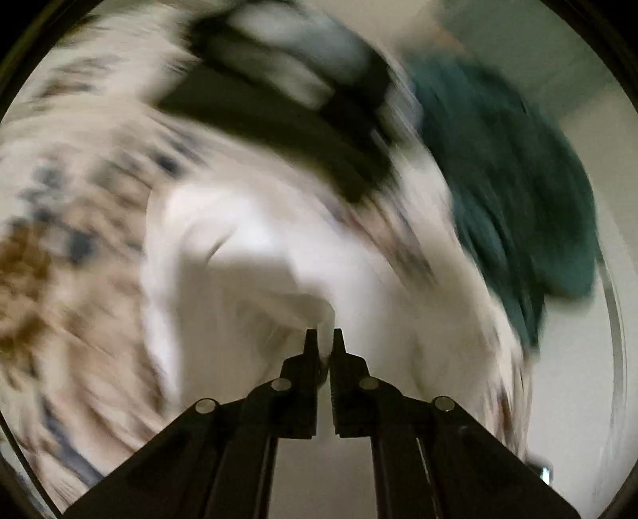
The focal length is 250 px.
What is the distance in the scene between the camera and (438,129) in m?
0.32

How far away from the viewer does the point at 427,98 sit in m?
0.33

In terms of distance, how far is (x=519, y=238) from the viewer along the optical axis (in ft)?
0.92
